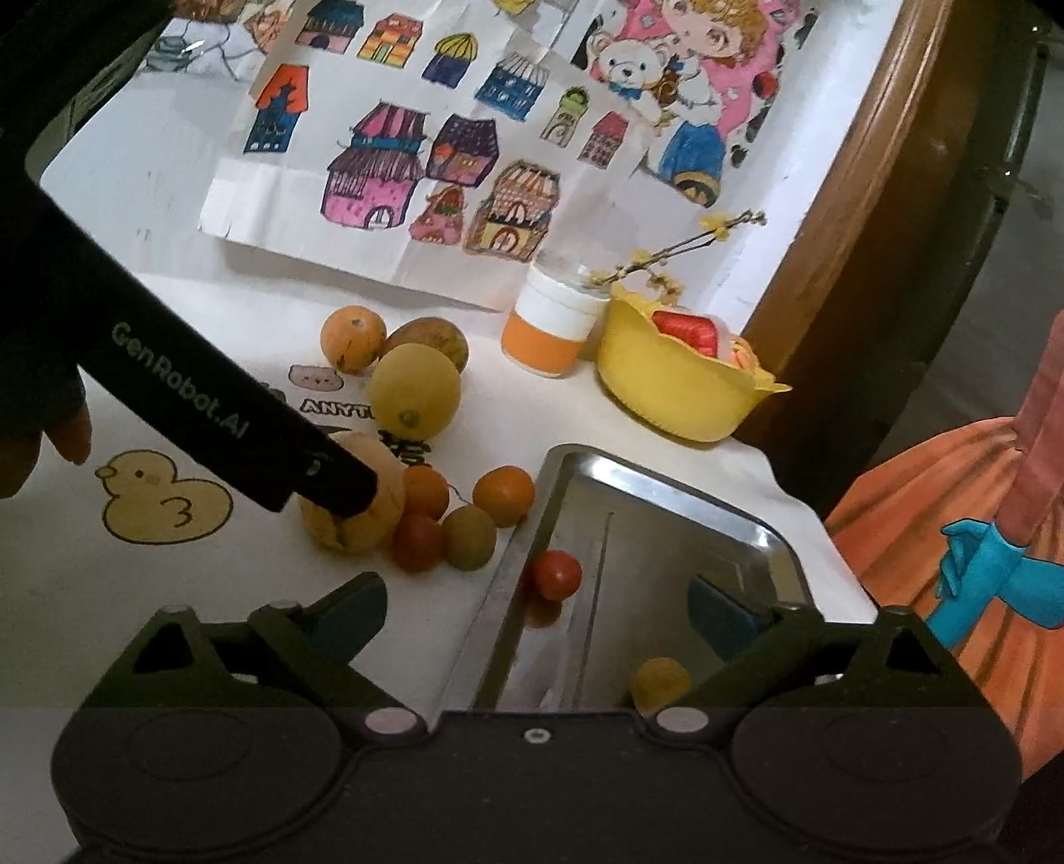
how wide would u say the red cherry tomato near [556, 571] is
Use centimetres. roughly 2.4 centimetres
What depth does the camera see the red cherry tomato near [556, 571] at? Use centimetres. roughly 22.9 centimetres
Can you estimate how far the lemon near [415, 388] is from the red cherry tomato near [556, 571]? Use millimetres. roughly 124 millimetres
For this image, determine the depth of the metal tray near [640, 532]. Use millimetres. roughly 318 millimetres
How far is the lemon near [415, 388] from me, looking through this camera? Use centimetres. roughly 26.6 centimetres
